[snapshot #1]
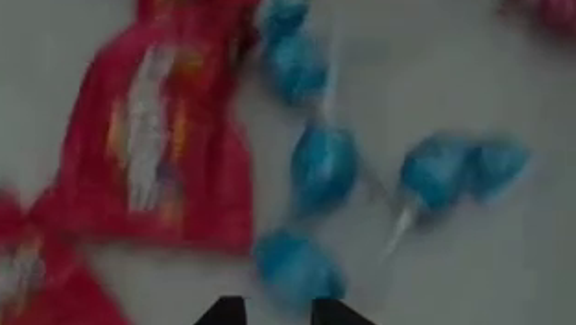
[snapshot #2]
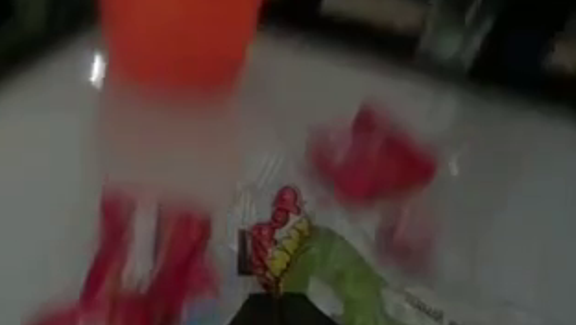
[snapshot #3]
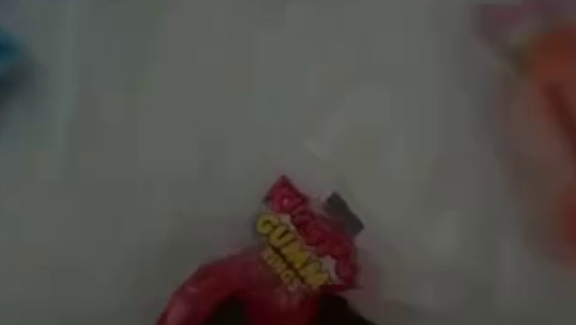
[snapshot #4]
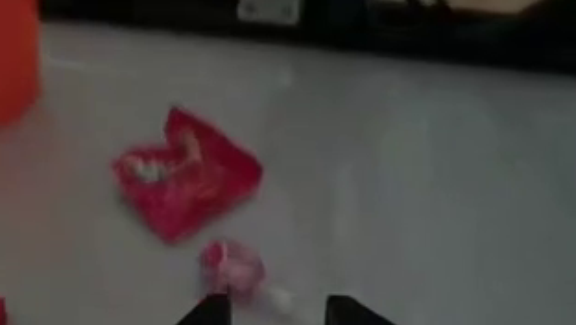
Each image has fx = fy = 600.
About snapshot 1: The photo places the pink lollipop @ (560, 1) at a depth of 22cm.
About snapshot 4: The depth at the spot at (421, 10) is 53cm.
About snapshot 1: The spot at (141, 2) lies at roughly 24cm from the camera.
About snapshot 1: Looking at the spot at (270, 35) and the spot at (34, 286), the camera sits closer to the spot at (34, 286).
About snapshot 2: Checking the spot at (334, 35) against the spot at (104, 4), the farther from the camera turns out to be the spot at (334, 35).
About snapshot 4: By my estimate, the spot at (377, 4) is 53cm from the camera.
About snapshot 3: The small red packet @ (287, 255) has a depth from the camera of 10cm.
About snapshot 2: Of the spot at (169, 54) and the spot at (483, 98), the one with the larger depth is the spot at (483, 98).
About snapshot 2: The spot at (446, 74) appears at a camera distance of 57cm.
